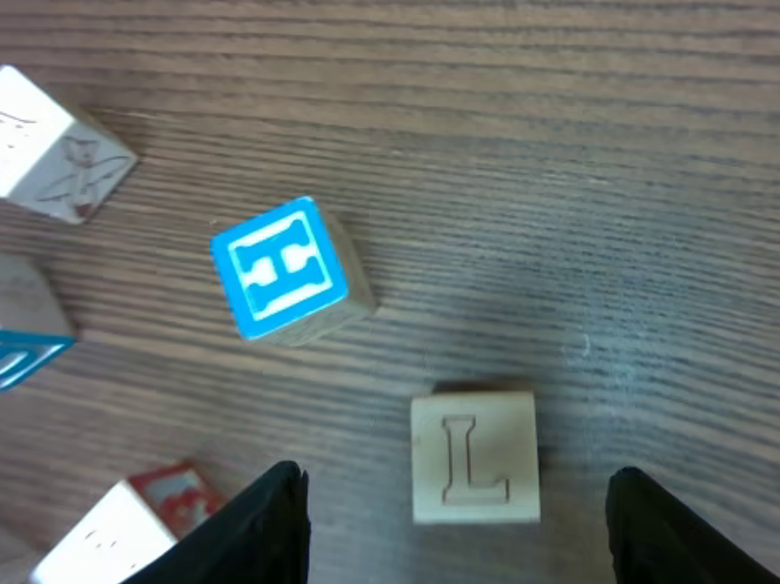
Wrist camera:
<question>The pale wooden cube at column 30, row 147 — how far ahead of the fingertips along the approach axis? Report lengths in millimeters. Roughly is fine. Reply in plain English.</question>
<answer>Ignoring sideways offset, the pale wooden cube at column 30, row 147 is ahead of the fingertips along the gripper's pointing direction by 82 millimetres.</answer>
<question>Give the horizontal offset in the image from the fingertips to the pale wooden cube at column 30, row 147. Report lengths in millimeters. Roughly is fine. Reply in plain English.</question>
<answer>The left-right offset of the pale wooden cube at column 30, row 147 with respect to the end effector is 125 millimetres to the left.</answer>
<question>In the tool frame, what's the up-or-down component of the offset to the pale wooden cube at column 30, row 147 from the tool axis? Report lengths in millimeters. Roughly is fine. Reply in plain English.</question>
<answer>The up/down offset of the pale wooden cube at column 30, row 147 from the tool axis, in the gripper's own frame, is 47 millimetres up.</answer>
